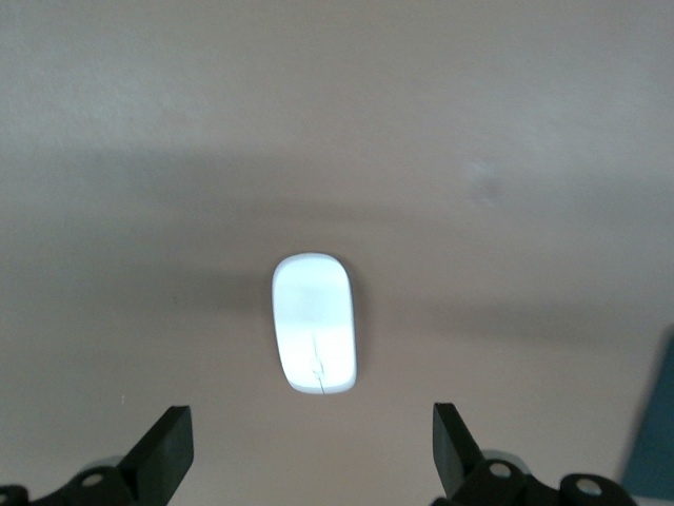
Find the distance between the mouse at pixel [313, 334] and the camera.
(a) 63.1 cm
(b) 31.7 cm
b
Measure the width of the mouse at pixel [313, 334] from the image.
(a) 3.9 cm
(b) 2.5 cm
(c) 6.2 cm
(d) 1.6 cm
c
